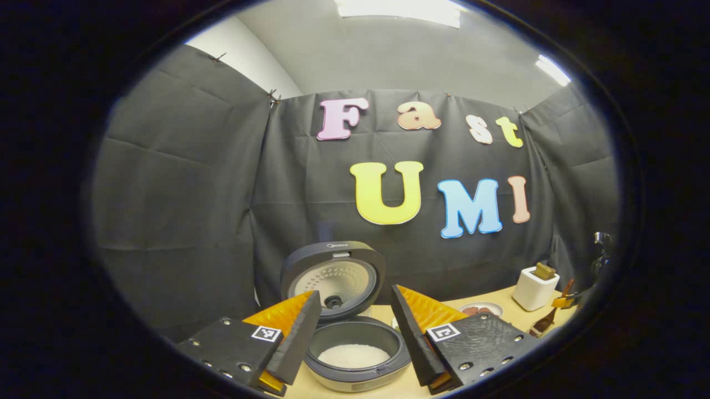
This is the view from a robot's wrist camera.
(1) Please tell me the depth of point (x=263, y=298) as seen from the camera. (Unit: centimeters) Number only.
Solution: 77.4
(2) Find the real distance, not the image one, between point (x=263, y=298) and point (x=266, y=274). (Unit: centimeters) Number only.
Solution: 20.0
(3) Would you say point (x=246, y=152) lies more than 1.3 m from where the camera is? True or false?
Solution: false
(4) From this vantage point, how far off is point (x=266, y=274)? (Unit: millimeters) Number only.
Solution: 788
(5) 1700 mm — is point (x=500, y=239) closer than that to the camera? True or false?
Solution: true
